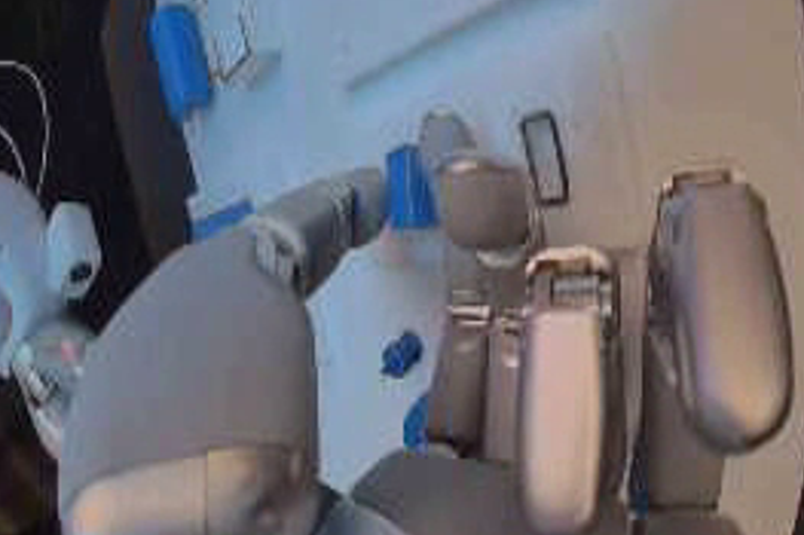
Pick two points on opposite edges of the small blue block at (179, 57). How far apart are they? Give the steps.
Actual size ≈ 6.4 cm
Edge pixels: (166, 4), (192, 108)
Size in pixels = √((192 - 166)² + (108 - 4)²) = 107 px
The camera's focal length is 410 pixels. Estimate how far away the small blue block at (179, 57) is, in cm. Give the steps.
Distance from the camera = focal length · actual size / size in pixels = 410 · 6.4 / 107 = 24.5 cm
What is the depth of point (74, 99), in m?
0.894
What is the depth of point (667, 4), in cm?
9.3
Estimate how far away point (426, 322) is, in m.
0.185
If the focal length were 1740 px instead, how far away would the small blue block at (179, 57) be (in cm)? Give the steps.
Distance from the camera = focal length · actual size / size in pixels = 1740 · 6.4 / 107 = 104.1 cm
